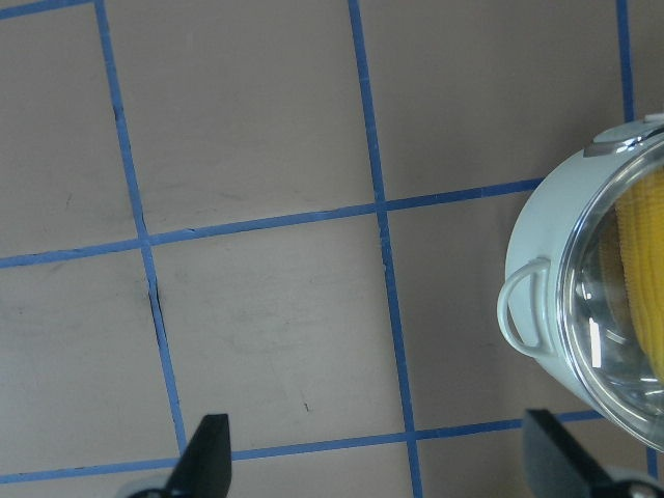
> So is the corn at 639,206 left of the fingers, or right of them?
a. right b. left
a.
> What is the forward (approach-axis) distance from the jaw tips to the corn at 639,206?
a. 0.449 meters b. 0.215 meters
b.
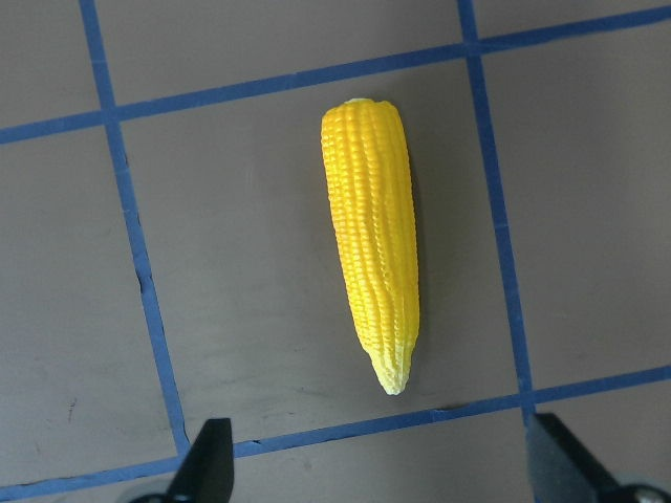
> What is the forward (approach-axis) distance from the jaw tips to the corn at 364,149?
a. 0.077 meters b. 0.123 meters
b.
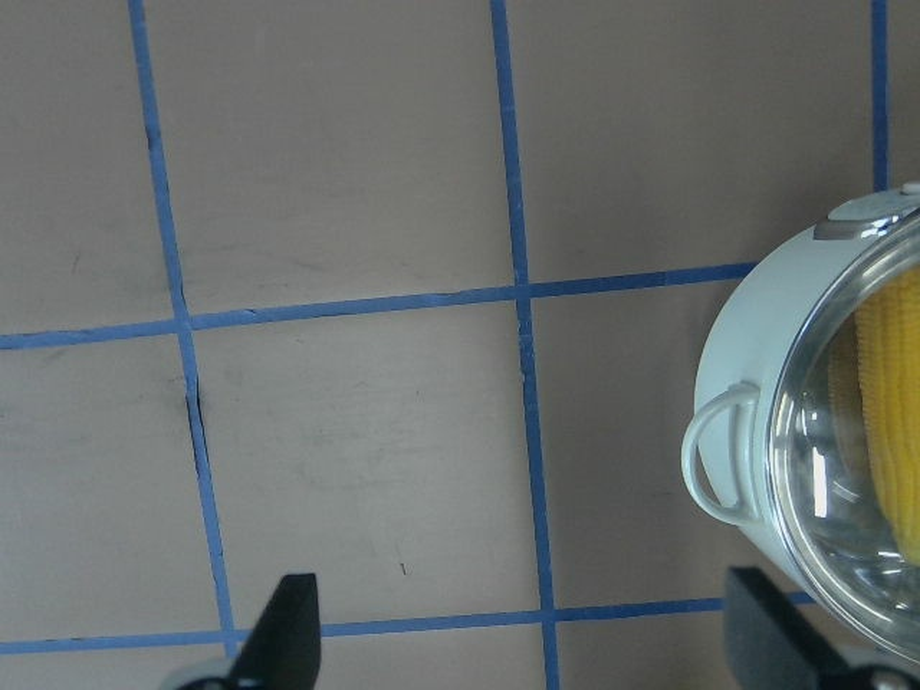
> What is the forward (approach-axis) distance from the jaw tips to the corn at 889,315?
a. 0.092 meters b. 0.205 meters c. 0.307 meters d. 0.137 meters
b.
